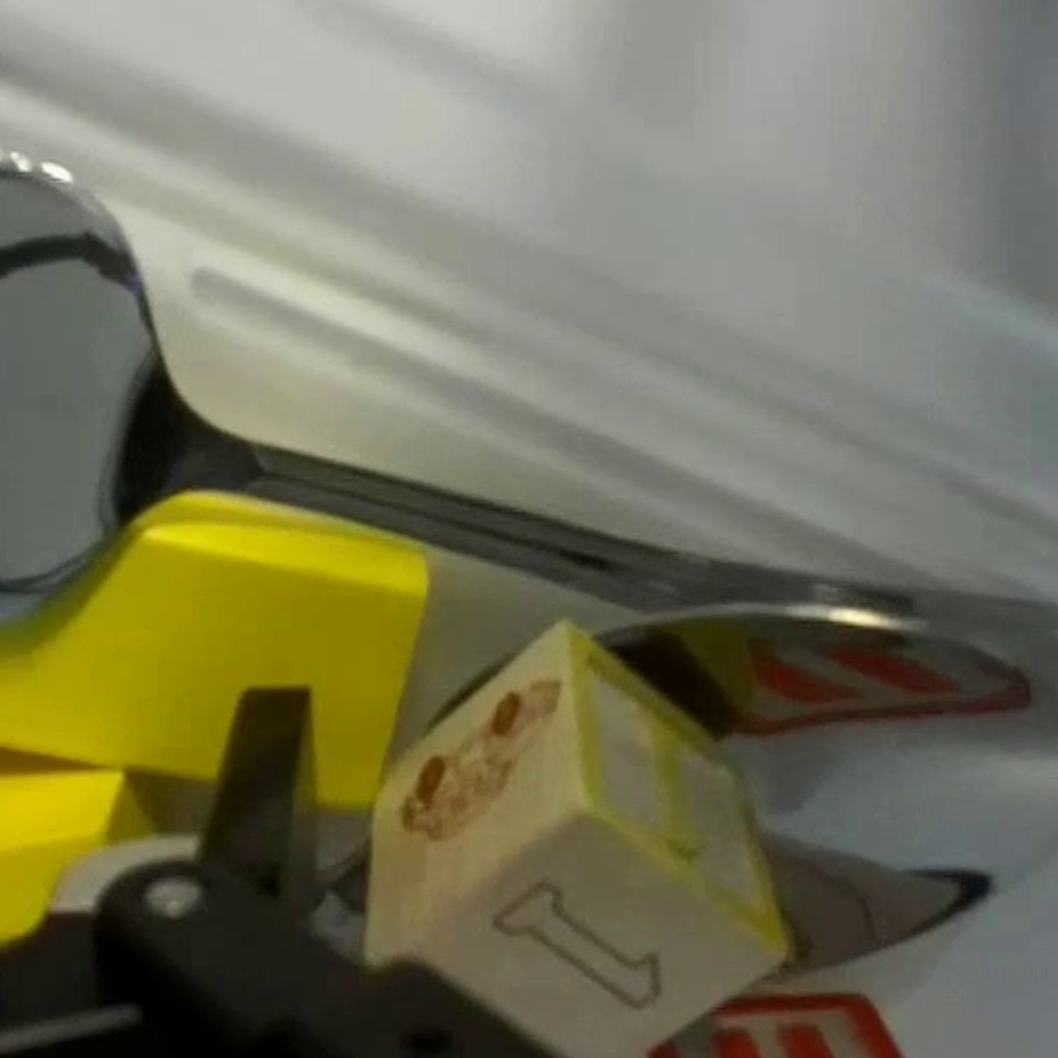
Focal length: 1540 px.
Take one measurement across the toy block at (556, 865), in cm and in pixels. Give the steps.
True size ≈ 4.4 cm
Edge pixels: (426, 735), (705, 1014)
Size in the image = √((705 - 426)² + (1014 - 735)²) = 395 px
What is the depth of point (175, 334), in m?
0.17
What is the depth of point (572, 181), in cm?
17.2
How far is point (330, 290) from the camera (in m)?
0.17
